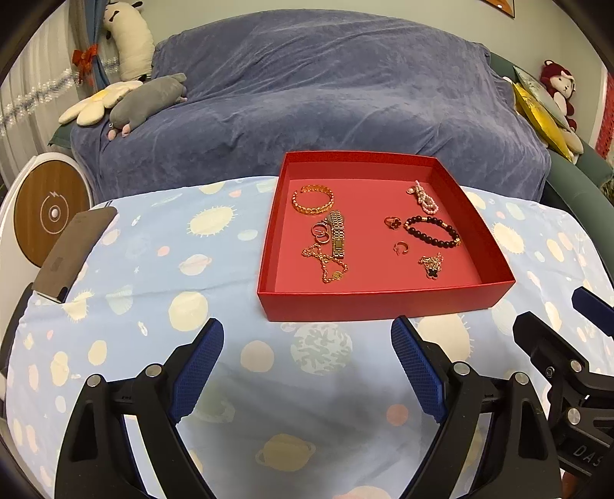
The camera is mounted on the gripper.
is the spot at pixel (190, 438) nearer to camera compared to the spot at pixel (120, 241)
Answer yes or no.
Answer:
Yes
is the spot at pixel (347, 106) nearer to camera compared to the spot at pixel (285, 387)
Answer yes or no.
Answer:
No
is the spot at pixel (423, 283) nearer to camera compared to the spot at pixel (318, 86)
Answer yes or no.
Answer:
Yes
What is the depth value of the spot at pixel (265, 249) in m? A rough figure will do.
Answer:
0.20
Estimate the true distance between the spot at pixel (120, 241) and the spot at pixel (318, 86). Answer in m. A rough figure will do.
Answer:
0.93
